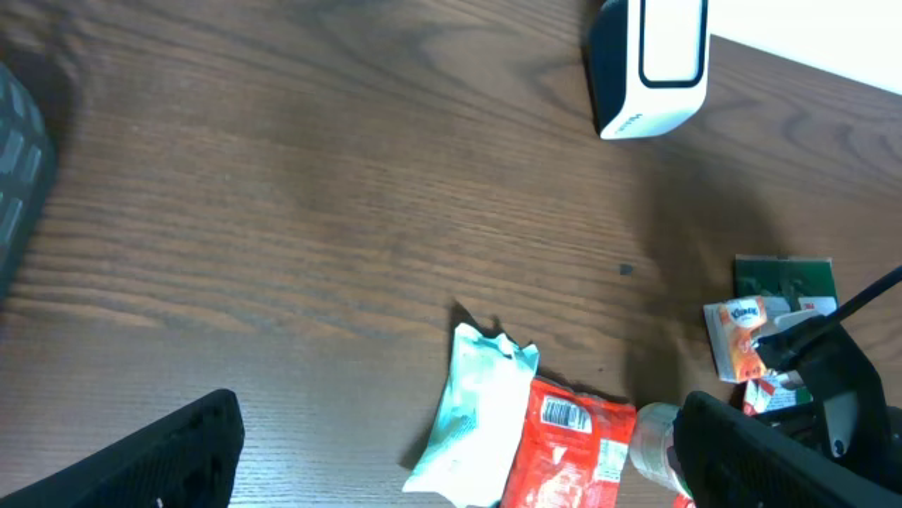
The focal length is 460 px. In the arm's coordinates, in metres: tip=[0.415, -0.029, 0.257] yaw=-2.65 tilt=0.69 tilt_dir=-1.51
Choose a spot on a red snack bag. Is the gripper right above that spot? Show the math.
Red snack bag: at (578, 428)
Where the gripper would land: (336, 351)
Offset right in the picture ≈ 0.187 m
Offset up in the picture ≈ -0.059 m
Picture right, in the arm's axes = (cos(yaw), sin(yaw)) = (cos(-2.65), sin(-2.65)) = (-0.882, -0.472)
Picture up, in the arm's axes = (-sin(yaw), cos(yaw)) = (0.472, -0.882)
Move = offset right × picture right + offset up × picture up = 0.187 × (-0.882, -0.472) + (-0.059) × (0.472, -0.882) = (-0.193, -0.036) m
New position = tip + move = (0.415, -0.029) + (-0.193, -0.036) = (0.222, -0.065) m
Distance to move = √((-0.193)² + (-0.036)²) = 0.196 m
Lined up (within 0.02 m)? 0.196 ≥ 0.02, so no
